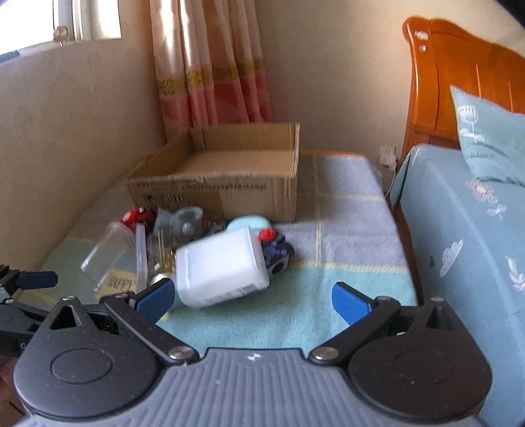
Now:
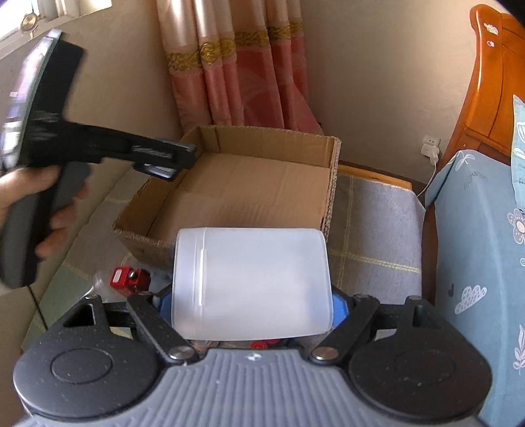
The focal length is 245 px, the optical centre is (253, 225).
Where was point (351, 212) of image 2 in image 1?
[317, 173]
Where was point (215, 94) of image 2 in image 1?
[198, 114]
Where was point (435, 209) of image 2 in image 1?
[401, 205]
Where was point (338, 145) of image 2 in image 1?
[297, 126]
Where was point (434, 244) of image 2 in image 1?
[407, 234]
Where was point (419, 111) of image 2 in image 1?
[372, 124]
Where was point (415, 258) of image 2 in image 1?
[377, 193]
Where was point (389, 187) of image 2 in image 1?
[345, 157]
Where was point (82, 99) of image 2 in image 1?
[96, 105]
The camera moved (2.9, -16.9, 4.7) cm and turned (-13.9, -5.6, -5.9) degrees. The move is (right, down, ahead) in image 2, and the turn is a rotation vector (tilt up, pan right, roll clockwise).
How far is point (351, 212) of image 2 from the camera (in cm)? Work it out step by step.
Match in image 1: (317, 173)
Lens distortion: too large to triangulate
Estimated depth: about 35.3 cm
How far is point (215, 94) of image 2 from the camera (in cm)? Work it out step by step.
Match in image 1: (198, 114)
Lens distortion: too large to triangulate
Estimated depth: about 49.1 cm
